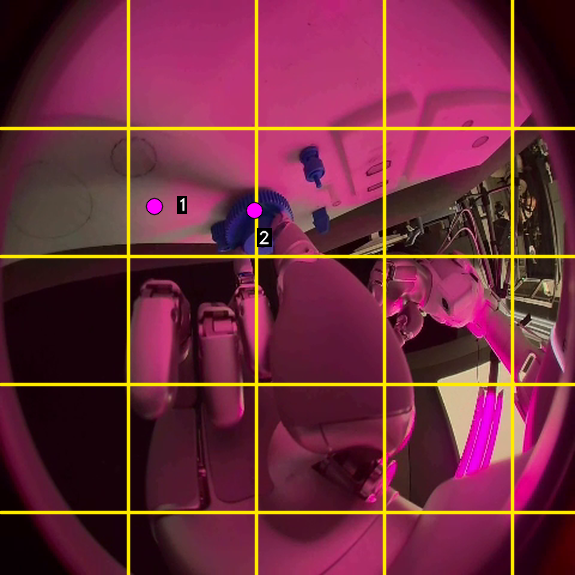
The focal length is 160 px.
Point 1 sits 8.5 cm from the camera.
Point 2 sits 12.2 cm from the camera.
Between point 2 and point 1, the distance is 7.6 cm.
